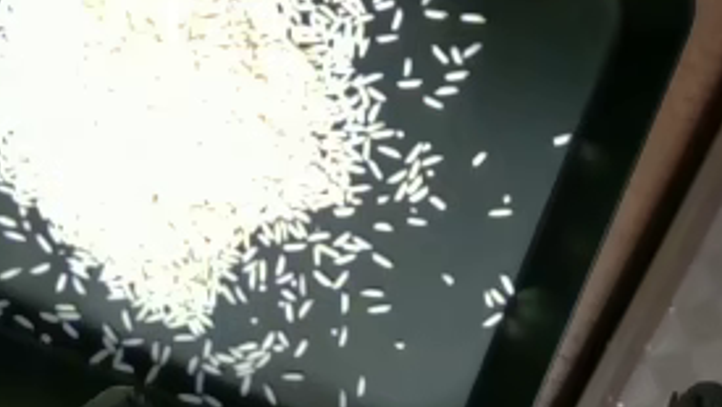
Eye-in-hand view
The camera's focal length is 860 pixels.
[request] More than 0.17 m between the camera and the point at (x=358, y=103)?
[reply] yes
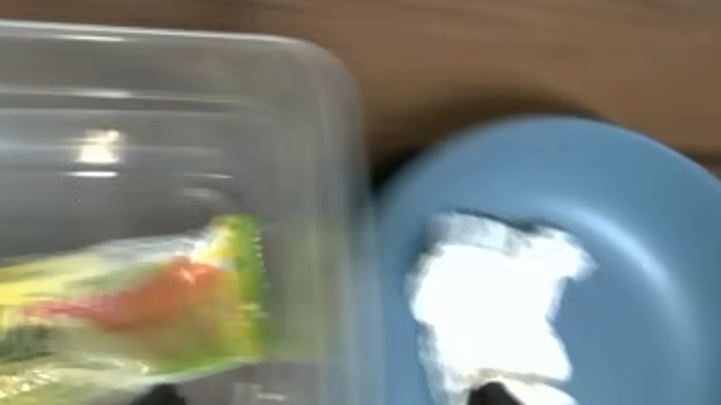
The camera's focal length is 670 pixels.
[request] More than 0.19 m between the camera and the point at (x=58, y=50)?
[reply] yes
